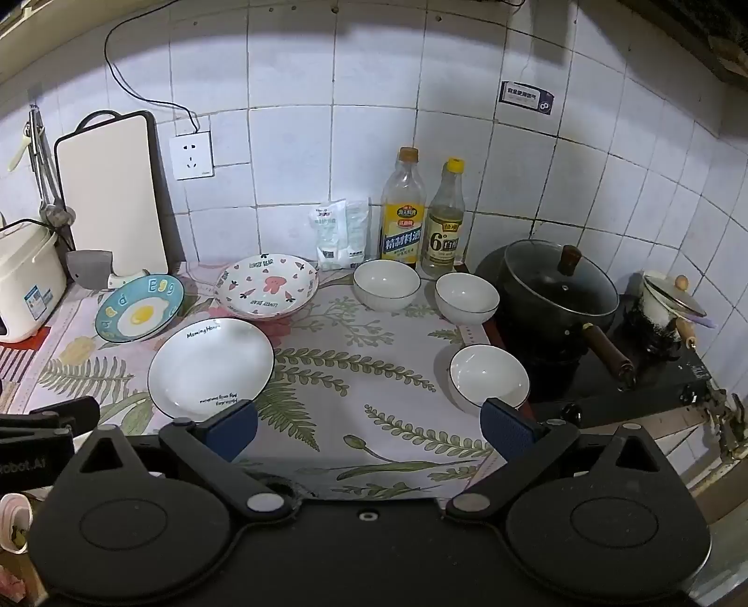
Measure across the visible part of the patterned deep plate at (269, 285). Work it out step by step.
Physical span ≈ 19.8 cm
Edge pixels: (216, 295), (318, 278)
Span in the image = √((318 - 216)² + (295 - 278)²) = 103 px
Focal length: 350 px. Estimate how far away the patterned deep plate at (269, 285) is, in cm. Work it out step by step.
Distance from the camera = focal length × physical span / span in the image = 350 × 19.8 / 103 = 67.3 cm
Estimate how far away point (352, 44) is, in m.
0.45
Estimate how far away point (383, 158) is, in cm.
60.3
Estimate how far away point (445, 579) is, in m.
0.04
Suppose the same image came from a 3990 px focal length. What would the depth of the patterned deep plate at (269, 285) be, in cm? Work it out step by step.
Distance from the camera = focal length × physical span / span in the image = 3990 × 19.8 / 103 = 767.0 cm
